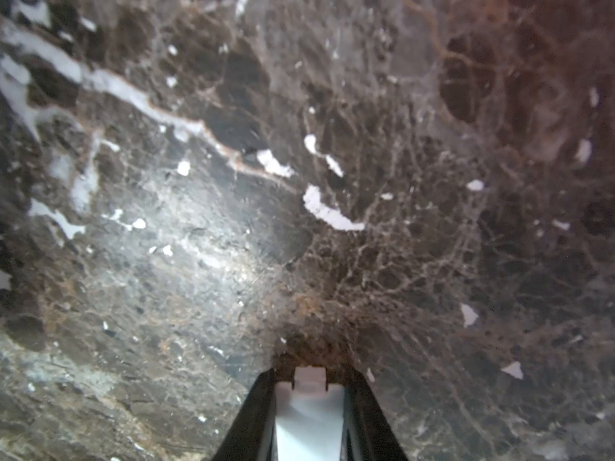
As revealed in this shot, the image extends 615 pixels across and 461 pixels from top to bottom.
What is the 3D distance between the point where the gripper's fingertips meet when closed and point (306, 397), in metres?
0.004

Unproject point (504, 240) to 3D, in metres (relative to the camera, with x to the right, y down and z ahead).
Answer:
(0.061, 0.003, 0.080)

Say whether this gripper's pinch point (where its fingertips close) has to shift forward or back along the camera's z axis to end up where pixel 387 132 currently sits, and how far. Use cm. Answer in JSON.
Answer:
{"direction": "back", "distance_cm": 1.8}

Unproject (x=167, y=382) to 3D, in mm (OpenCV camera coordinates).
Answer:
(-57, 58, 103)

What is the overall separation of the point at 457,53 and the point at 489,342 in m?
0.086

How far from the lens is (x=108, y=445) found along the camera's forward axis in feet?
0.377

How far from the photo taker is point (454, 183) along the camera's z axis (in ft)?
0.253

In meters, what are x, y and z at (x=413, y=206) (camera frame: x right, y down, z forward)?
(0.032, -0.007, 0.080)

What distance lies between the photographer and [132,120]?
79 millimetres

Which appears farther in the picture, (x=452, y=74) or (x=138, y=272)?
(x=138, y=272)

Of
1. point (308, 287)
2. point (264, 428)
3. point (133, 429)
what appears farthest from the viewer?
point (133, 429)

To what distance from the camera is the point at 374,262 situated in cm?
8.5

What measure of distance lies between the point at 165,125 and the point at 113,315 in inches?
2.74

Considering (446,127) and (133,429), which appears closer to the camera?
(446,127)

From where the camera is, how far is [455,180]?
0.077 m

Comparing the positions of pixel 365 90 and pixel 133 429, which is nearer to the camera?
pixel 365 90

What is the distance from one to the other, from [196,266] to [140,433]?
8.4cm

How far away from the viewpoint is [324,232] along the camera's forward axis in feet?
0.274

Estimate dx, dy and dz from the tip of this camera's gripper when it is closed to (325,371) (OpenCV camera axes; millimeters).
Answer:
(8, -4, 2)

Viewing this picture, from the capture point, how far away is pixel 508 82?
0.070 meters

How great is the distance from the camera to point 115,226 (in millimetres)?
88

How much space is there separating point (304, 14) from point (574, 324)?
12.3 cm

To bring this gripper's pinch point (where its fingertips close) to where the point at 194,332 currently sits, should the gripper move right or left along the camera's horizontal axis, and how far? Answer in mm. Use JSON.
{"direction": "left", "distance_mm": 42}

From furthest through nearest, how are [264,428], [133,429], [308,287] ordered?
[133,429]
[308,287]
[264,428]

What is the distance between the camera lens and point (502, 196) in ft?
0.253

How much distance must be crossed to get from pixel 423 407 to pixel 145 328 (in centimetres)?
11.0

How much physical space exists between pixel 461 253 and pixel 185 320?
99 millimetres
